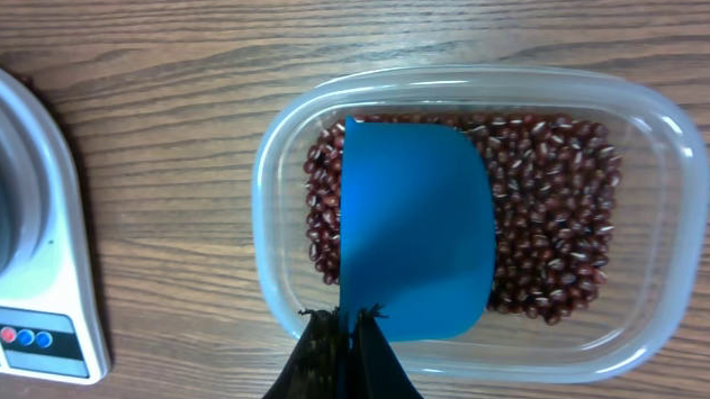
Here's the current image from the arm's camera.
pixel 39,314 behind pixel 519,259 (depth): 7.1 centimeters
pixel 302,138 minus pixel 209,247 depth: -8.5 centimeters
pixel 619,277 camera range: 20.0 centimeters
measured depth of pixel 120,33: 20.9 centimeters
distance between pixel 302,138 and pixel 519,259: 11.2 centimeters
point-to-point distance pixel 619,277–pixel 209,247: 24.1 centimeters
